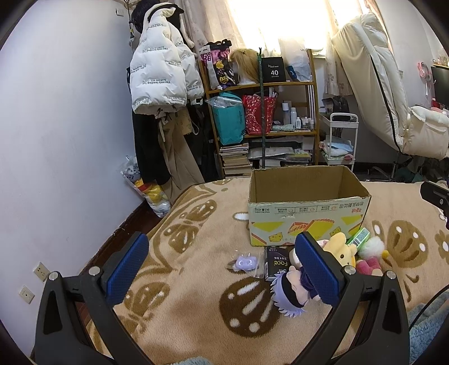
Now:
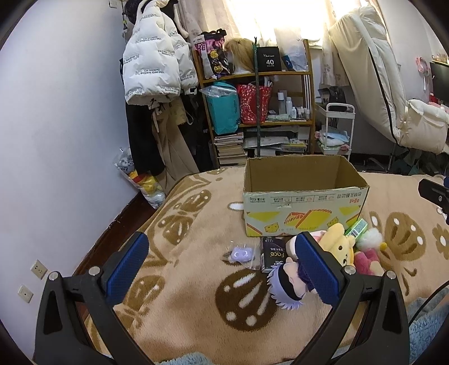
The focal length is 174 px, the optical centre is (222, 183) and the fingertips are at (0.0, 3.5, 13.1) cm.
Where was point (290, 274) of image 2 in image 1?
[293, 282]
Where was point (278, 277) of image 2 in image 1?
[281, 285]
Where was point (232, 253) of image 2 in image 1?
[236, 262]
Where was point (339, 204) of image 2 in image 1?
[342, 214]
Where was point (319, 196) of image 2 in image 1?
[322, 206]
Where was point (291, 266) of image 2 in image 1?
[294, 275]
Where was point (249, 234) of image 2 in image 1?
[254, 243]
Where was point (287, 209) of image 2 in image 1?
[290, 219]
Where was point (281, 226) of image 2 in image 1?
[285, 236]
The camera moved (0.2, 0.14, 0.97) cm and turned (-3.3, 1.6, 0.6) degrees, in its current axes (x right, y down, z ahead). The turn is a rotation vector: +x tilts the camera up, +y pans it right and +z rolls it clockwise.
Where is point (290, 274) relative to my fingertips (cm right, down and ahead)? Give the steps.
In image 1: (293, 282)
Lens distortion: too large to triangulate
Depth ≈ 21.2 cm
Right of the camera ≈ 9.9 cm
Down from the camera ≈ 13.2 cm
Offset = (right, down, depth) - fingertips = (9.9, 13.2, 21.2) - (0.0, 3.5, 13.1) = (9.9, 9.7, 8.1) cm
Would the fingertips close on that exact spot? no
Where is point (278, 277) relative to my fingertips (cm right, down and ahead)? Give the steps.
In image 1: (281, 285)
Lens distortion: too large to triangulate
Depth ≈ 22.5 cm
Right of the camera ≈ 8.5 cm
Down from the camera ≈ 14.3 cm
Offset = (right, down, depth) - fingertips = (8.5, 14.3, 22.5) - (0.0, 3.5, 13.1) = (8.5, 10.8, 9.4) cm
Would the fingertips close on that exact spot? no
